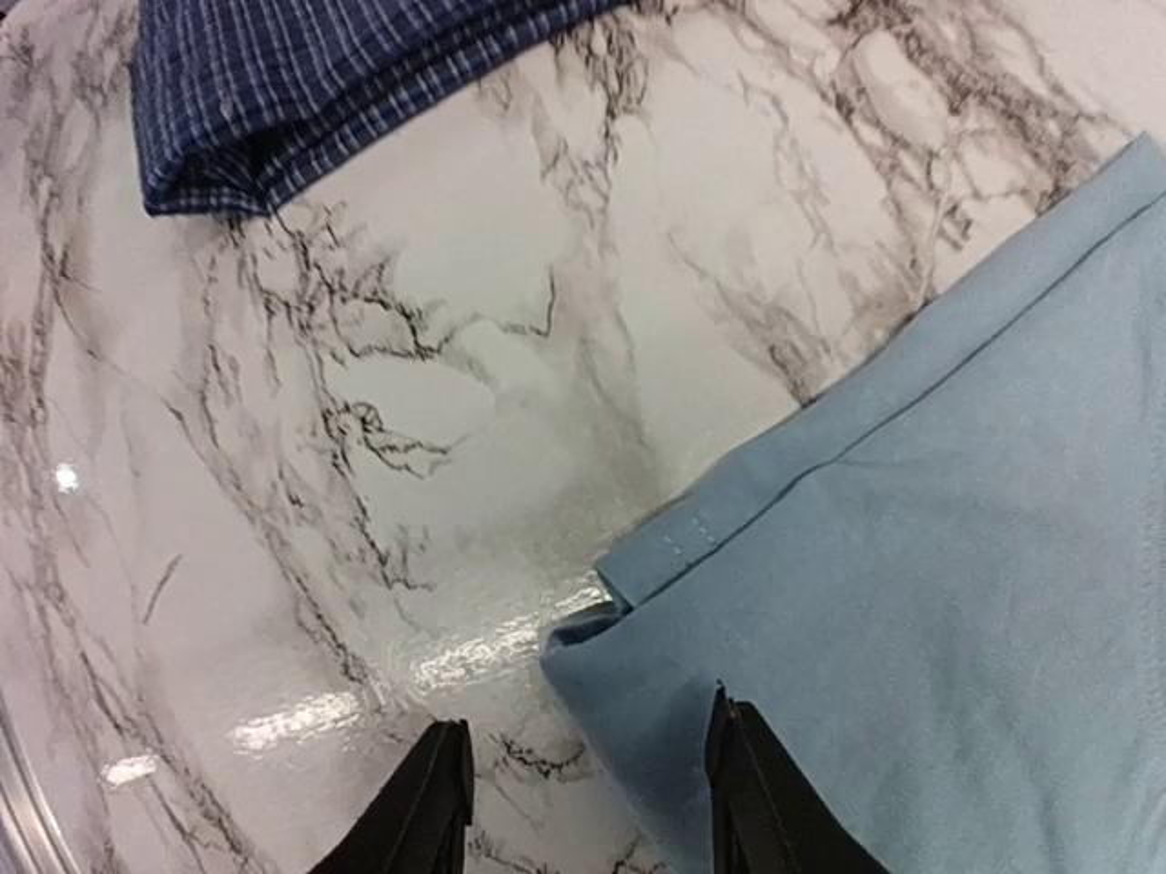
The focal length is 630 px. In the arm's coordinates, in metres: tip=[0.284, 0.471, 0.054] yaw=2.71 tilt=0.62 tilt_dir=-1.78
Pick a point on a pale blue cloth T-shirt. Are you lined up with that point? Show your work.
Pale blue cloth T-shirt: at (917, 572)
Spot straight below the gripper: (593, 707)
Error right in the image ≈ 0.067 m
Error up in the image ≈ 0.025 m
Image right, in the arm's axes = (cos(yaw), sin(yaw)) = (cos(2.71), sin(2.71)) = (-0.908, 0.418)
Image up, in the arm's axes = (-sin(yaw), cos(yaw)) = (-0.418, -0.908)
Move = error right * image right + error up * image up = 0.067 * (-0.908, 0.418) + 0.025 * (-0.418, -0.908) = (-0.071, 0.005) m
New position = tip + move = (0.284, 0.471) + (-0.071, 0.005) = (0.213, 0.476) m
Distance to move = sqrt((-0.071)^2 + 0.005^2) = 0.071 m
Lined up (within 0.02 m)? 0.071 >= 0.02, so no
